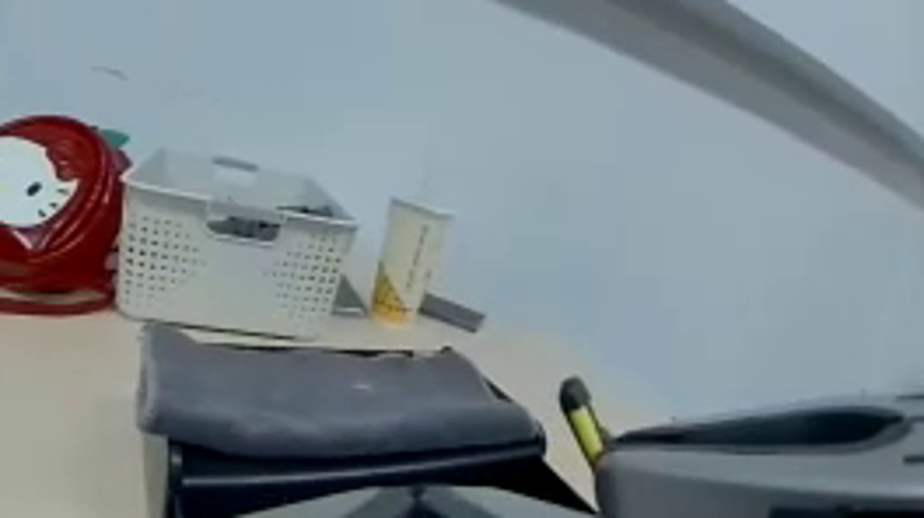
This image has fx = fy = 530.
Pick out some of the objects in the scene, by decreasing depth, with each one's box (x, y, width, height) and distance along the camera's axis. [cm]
1. yellow white cup: [371, 200, 81, 126], 65.3 cm
2. white plastic basket: [116, 150, 241, 190], 49.8 cm
3. gray fabric pouch: [136, 326, 403, 132], 27.1 cm

